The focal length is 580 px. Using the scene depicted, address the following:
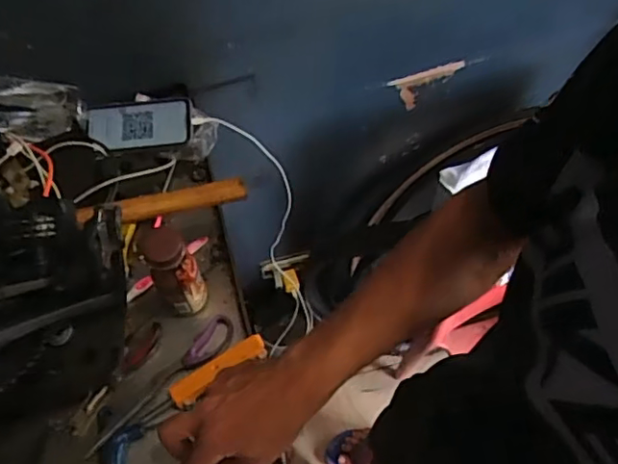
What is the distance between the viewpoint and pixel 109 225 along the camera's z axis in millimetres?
607

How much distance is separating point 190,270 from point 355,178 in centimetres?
58.9

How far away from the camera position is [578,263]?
284 millimetres

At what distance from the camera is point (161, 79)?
862mm

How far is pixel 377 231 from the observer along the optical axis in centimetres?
110.6

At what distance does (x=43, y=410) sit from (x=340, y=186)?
0.700 m

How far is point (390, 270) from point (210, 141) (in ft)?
1.270

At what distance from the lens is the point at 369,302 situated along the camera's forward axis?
19.59 inches

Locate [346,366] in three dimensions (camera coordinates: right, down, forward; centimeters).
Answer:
(3.2, 11.4, 49.6)

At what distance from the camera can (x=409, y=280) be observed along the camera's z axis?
1.606 ft

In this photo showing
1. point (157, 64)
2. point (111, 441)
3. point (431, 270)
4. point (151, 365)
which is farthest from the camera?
point (157, 64)

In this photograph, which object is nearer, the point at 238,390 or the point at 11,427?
the point at 238,390

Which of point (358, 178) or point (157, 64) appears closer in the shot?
point (157, 64)

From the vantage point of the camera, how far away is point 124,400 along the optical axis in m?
0.624

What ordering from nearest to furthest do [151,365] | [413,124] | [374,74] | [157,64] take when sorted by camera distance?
[151,365], [157,64], [374,74], [413,124]

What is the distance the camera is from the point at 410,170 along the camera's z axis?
3.828 feet

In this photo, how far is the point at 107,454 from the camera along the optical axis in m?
0.587

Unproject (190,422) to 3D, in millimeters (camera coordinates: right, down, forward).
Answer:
(-103, 165, 503)

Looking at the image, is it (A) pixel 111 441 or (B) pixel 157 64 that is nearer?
(A) pixel 111 441

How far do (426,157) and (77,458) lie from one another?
0.816 meters

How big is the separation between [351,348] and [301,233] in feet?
2.472

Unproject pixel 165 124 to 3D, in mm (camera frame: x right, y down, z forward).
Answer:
(-195, -146, 784)

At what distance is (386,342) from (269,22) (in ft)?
1.640
